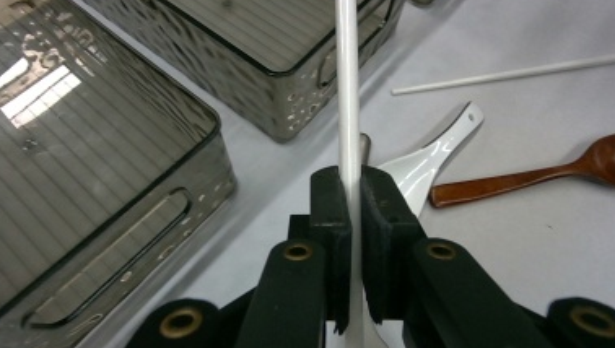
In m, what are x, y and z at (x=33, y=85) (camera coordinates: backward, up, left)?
(-0.264, 0.066, 0.203)

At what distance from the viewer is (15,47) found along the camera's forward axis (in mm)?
277

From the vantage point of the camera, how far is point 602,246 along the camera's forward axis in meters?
0.227

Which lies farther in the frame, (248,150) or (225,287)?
(248,150)

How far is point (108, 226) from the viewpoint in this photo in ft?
0.485

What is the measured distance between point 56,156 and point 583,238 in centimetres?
35.8

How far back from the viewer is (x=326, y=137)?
0.835 feet

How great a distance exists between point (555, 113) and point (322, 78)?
0.626ft

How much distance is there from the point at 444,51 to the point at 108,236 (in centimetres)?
27.6

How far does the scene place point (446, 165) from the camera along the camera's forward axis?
248 mm

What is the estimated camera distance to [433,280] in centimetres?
6.1

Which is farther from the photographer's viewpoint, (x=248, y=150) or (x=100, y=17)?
(x=100, y=17)

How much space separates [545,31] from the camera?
0.991 ft

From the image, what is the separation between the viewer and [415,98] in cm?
27.0

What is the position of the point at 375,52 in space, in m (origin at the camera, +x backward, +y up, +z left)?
(-0.283, 0.098, -0.055)

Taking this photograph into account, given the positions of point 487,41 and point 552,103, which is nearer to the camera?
point 552,103

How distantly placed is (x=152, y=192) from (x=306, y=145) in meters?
0.120
